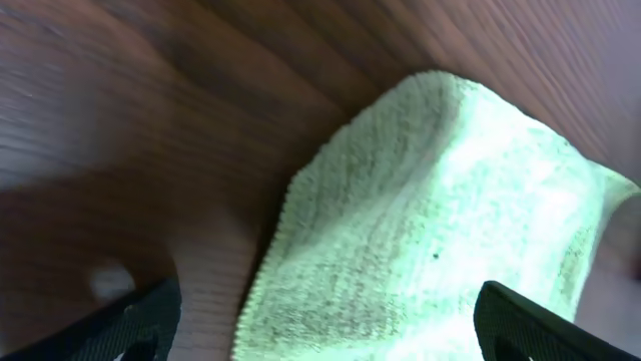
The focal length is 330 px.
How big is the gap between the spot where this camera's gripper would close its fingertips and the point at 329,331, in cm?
4.5

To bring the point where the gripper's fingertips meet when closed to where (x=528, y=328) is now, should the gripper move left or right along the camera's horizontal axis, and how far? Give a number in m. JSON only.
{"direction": "right", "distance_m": 0.047}

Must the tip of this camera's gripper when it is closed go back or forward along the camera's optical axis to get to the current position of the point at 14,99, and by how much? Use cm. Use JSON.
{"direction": "back", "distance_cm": 2.3}

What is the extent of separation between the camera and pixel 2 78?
70 mm

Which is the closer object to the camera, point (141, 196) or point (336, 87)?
point (141, 196)

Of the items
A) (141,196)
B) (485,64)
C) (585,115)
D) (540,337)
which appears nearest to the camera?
(540,337)

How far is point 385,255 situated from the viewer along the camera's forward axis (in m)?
0.140

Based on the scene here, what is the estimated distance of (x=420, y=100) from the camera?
13.3cm

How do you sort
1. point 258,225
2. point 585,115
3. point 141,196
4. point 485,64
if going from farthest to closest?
point 585,115
point 485,64
point 258,225
point 141,196

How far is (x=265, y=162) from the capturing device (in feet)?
0.350

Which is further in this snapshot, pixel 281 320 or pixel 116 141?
pixel 281 320

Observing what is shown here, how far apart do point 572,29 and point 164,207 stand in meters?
0.244

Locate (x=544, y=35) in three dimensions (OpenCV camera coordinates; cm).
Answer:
(12.4, -8.2, 18.1)

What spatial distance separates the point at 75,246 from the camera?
3.27 inches

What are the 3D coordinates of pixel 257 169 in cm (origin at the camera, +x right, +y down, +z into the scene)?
(-2.1, -0.4, 10.6)

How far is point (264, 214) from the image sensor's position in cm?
11.0

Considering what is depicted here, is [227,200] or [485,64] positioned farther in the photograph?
[485,64]

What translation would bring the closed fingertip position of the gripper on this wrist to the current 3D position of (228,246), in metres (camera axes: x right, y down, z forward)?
(-0.029, -0.013, 0.010)

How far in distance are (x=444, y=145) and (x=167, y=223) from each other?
0.114m

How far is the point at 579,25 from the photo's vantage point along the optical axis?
0.655 feet

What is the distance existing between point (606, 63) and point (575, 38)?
5.5cm

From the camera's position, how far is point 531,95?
18.5 cm

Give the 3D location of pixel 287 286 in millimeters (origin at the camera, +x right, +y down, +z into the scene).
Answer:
(-13, 38, 118)

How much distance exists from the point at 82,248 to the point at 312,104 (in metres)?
0.079

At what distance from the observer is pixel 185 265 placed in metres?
0.099

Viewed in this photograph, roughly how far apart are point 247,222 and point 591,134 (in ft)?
0.871

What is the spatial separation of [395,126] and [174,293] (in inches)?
3.81
